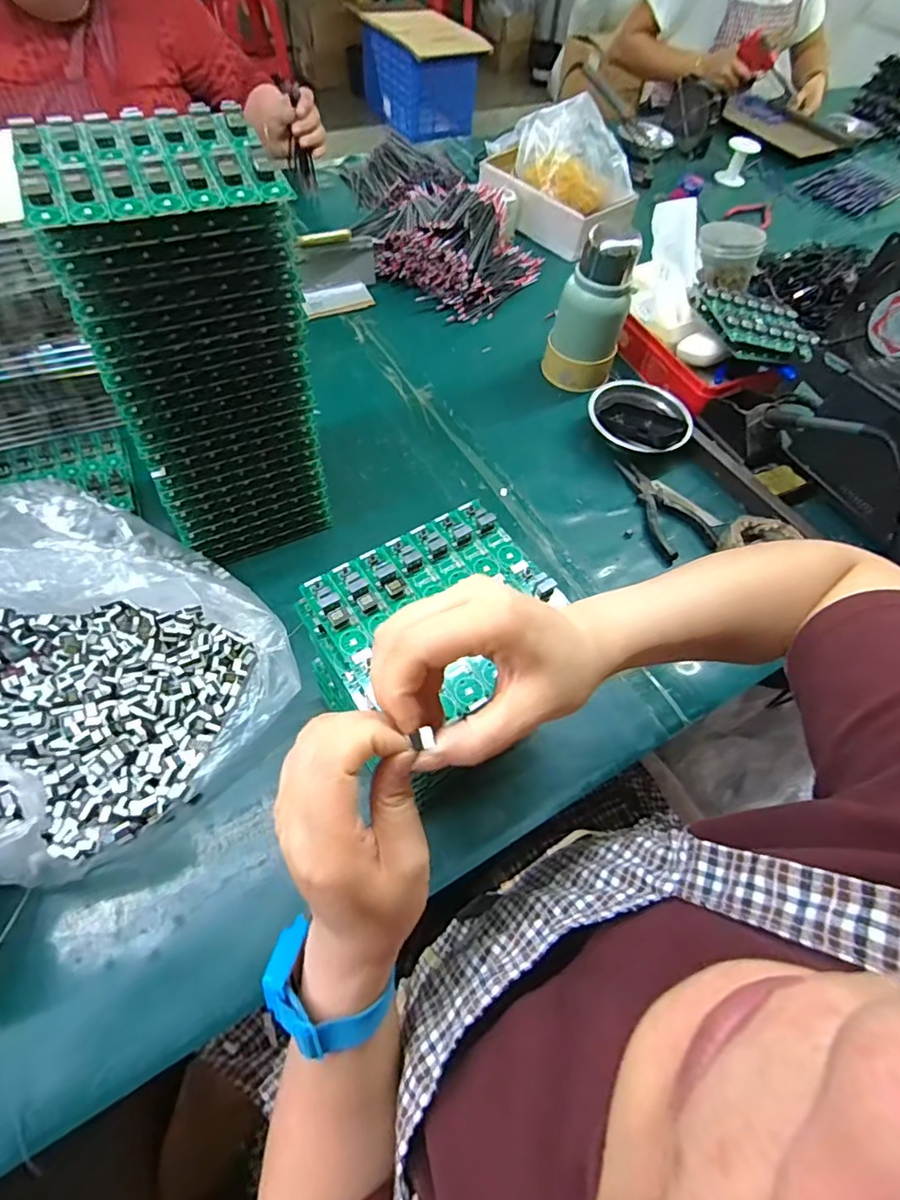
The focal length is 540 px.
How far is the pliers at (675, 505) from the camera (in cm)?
64.2
